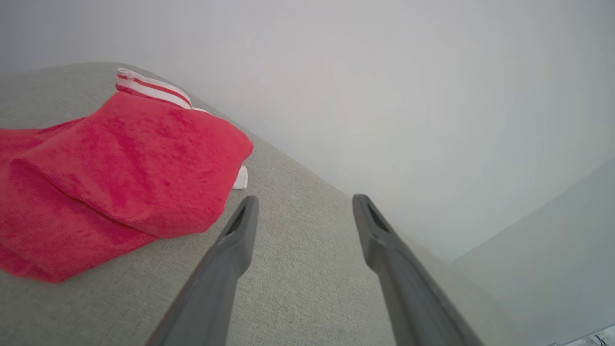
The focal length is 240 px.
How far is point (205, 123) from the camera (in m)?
0.20
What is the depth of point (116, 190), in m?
0.16
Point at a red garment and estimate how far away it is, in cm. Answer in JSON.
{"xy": [118, 177], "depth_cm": 16.8}
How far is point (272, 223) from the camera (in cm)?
28.7
